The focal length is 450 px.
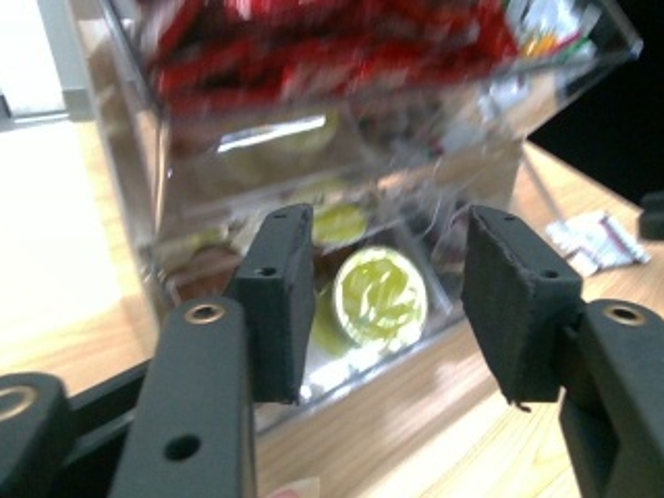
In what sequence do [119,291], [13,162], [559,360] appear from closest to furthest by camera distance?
[559,360], [119,291], [13,162]

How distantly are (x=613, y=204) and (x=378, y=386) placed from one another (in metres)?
0.391

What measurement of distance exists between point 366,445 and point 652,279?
0.335 m

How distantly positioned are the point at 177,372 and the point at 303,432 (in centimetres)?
22.6

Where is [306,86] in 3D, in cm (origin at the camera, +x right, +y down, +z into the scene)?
(-0.7, -4.3, 12.0)

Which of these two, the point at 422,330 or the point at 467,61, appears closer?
the point at 467,61

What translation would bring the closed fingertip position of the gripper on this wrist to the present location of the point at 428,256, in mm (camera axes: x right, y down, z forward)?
(42, 2, 162)

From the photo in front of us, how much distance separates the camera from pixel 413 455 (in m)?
0.266

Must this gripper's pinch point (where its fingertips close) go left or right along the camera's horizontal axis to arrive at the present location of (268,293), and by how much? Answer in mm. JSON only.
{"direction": "left", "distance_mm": 28}

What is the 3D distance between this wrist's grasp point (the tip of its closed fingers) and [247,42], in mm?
65

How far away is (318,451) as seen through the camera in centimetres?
26.1

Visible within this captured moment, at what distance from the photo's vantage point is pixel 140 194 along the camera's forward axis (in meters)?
0.168

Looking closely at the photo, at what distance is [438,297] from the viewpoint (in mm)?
247

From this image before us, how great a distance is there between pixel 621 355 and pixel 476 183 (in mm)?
277

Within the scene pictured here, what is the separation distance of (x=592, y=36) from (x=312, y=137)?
0.198m

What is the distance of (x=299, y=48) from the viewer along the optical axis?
4.69 inches

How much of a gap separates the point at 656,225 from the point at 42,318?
1.567ft

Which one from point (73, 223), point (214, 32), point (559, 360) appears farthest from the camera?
point (73, 223)

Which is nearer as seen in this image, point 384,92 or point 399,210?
point 384,92

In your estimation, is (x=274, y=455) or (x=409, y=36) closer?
(x=409, y=36)

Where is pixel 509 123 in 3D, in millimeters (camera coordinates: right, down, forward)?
(105, -75, 260)

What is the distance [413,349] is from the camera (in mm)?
225

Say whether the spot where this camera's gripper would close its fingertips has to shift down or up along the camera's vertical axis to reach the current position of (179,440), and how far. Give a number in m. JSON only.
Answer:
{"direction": "down", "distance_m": 0.020}

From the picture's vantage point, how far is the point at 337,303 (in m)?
0.221

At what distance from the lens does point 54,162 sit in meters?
0.426

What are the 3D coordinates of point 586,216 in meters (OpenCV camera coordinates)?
(0.278, -0.035, 0.474)

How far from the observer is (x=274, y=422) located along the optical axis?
0.190 meters
